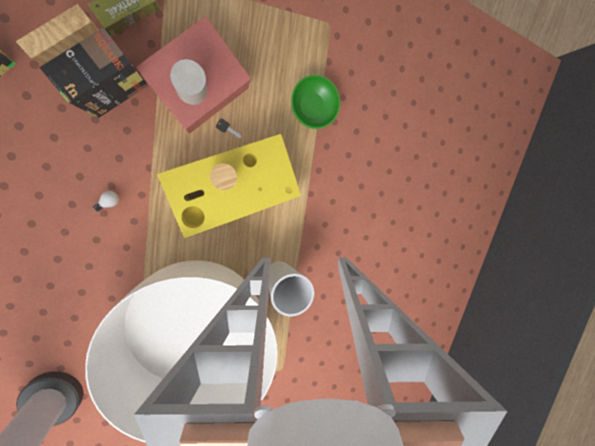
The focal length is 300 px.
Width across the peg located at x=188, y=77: 4.4cm
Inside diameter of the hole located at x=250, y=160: 2.2cm
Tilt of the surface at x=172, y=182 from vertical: 90 degrees
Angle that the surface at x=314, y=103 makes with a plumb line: 90 degrees
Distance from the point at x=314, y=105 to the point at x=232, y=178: 22.1cm
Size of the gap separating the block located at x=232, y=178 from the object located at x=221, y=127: 1.8cm
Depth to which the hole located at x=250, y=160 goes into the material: 2.0cm
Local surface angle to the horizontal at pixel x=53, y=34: 12 degrees
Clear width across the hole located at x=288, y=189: 1.2cm
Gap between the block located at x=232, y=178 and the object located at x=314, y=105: 4.6cm
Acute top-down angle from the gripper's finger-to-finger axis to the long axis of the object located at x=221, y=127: 32 degrees
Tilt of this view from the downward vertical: 16 degrees
